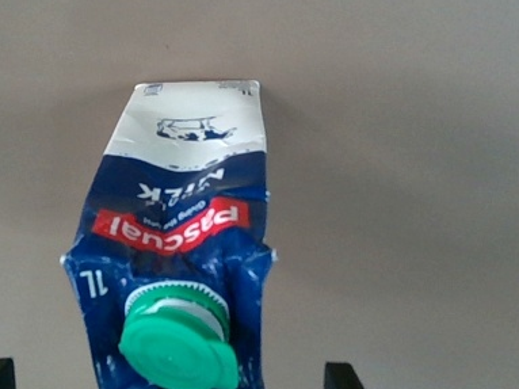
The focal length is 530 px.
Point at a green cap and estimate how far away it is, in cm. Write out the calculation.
Position in the image: (174, 344)
Edges: (122, 338), (228, 338)
Size in the image = 228 − 122 = 106 px
Physical size ≈ 2.9 cm
Depth = focal length × physical size ÷ size in the image = 530 × 2.9 ÷ 106 = 14.5 cm
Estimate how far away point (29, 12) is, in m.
0.298
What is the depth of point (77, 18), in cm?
29.9
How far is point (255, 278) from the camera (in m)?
0.147
